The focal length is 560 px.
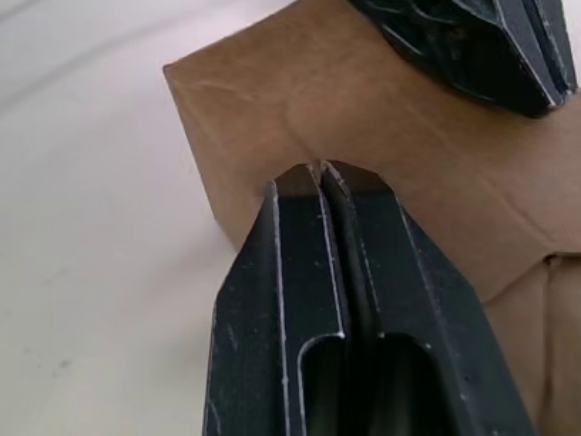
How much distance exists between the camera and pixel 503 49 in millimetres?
96

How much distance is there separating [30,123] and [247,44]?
112mm

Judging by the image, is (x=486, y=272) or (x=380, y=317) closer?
(x=380, y=317)

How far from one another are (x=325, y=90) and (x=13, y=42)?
16.6cm

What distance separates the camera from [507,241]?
9.5cm

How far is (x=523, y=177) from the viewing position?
0.329 ft

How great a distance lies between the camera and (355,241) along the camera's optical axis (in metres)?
0.075

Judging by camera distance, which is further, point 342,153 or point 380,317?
point 342,153

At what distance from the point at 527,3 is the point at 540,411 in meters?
0.067

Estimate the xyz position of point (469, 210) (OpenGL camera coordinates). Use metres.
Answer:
(0.031, 0.002, -0.099)

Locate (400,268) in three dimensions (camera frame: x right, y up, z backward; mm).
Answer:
(13, -6, -70)

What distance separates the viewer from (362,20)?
12.3cm

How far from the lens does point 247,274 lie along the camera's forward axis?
2.72 inches

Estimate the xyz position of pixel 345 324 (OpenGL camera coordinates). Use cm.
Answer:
(0.6, -1.2, -6.3)

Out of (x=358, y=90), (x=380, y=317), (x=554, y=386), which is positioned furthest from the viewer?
(x=358, y=90)

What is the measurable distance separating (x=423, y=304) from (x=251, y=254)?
0.072 ft

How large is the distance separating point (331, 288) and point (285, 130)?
0.055 meters

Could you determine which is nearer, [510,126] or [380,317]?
[380,317]

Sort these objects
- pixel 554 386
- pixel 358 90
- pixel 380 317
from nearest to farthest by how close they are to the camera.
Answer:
1. pixel 380 317
2. pixel 554 386
3. pixel 358 90

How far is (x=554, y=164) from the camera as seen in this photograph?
0.101m

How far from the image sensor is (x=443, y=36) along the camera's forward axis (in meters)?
0.103

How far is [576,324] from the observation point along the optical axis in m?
0.088
